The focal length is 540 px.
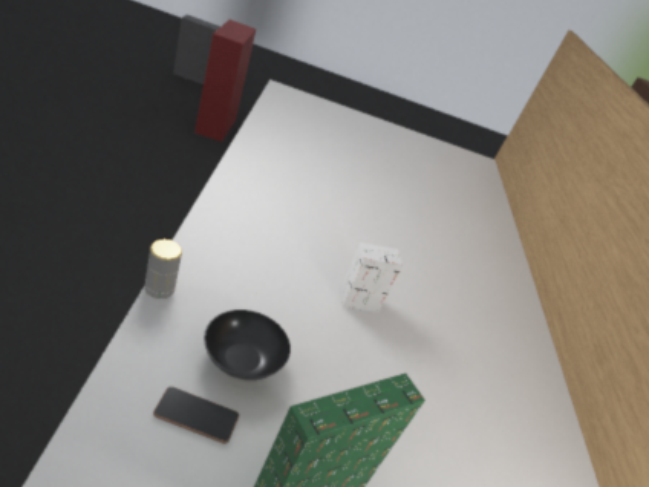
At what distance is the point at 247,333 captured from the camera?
3.853 feet

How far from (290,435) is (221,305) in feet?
1.760

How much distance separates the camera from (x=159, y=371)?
41.17 inches

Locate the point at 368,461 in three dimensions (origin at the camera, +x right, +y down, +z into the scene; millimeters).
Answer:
(72, 364, 891)

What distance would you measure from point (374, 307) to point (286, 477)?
0.656 m

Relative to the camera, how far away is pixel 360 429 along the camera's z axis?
77.6 centimetres

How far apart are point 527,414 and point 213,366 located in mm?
742

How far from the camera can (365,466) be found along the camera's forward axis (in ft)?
2.950

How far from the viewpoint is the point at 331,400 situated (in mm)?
769

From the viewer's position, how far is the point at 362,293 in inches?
52.66

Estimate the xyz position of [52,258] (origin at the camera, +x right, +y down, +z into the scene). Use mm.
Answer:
(-1199, 66, 2372)

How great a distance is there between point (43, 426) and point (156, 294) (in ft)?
3.169

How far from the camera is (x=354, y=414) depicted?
2.502 ft

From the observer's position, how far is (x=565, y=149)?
184.0cm

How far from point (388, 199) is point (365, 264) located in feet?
2.098

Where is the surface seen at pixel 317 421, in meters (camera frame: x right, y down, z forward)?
(-0.010, 0.245, 0.733)

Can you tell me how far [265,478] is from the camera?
82.7cm
